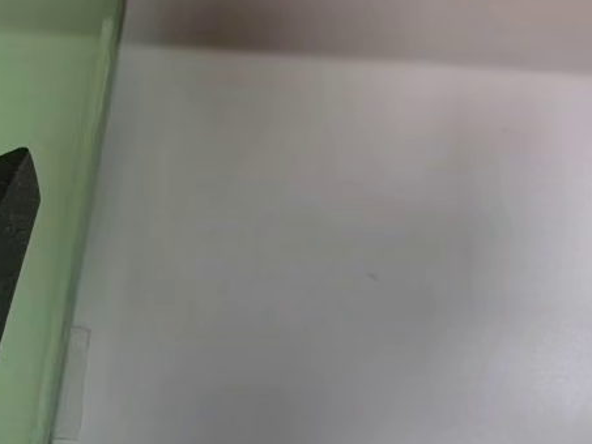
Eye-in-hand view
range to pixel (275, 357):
0.23 m.
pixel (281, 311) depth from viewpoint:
0.23 m.
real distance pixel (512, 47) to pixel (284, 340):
0.10 m.
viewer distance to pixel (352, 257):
0.23 m.
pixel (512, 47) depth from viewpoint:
0.24 m.
